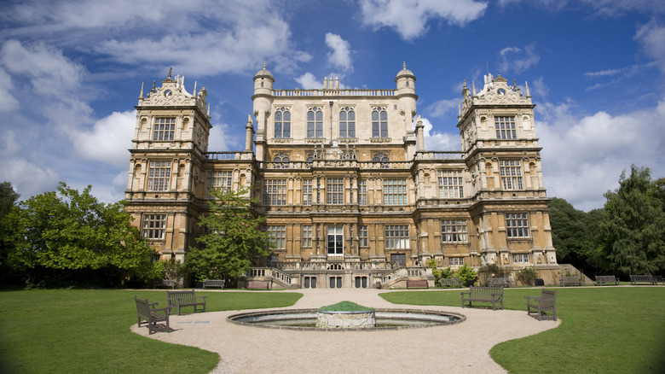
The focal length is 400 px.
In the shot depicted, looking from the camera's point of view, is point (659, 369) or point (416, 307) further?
point (416, 307)

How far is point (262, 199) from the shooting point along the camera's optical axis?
4641 cm

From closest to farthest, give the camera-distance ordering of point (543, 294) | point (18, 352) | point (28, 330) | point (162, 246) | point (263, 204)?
point (18, 352) < point (28, 330) < point (543, 294) < point (162, 246) < point (263, 204)

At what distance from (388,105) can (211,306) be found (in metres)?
40.0

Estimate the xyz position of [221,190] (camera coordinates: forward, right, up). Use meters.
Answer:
(40.94, -11.33, -0.39)

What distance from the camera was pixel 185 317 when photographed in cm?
1658

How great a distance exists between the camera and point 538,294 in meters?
25.8

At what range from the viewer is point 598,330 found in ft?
39.9

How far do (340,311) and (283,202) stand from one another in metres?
33.1

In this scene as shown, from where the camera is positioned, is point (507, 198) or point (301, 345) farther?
point (507, 198)

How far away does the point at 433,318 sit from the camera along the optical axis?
54.4ft

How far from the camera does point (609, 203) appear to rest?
4750 cm

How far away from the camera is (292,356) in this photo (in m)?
9.41

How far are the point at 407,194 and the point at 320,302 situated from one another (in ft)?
88.0

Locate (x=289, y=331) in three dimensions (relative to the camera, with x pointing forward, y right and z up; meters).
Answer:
(12.66, -1.36, -4.55)

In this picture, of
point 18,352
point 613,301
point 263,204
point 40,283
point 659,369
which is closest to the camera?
point 659,369

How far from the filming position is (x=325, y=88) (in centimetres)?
5475

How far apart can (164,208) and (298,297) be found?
21.0 m

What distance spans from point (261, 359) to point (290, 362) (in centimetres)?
73

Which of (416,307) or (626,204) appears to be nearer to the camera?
(416,307)

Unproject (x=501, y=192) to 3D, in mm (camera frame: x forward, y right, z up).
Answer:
(41219, 17357, -568)

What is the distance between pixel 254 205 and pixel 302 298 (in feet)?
69.7

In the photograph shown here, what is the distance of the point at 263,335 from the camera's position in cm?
1203
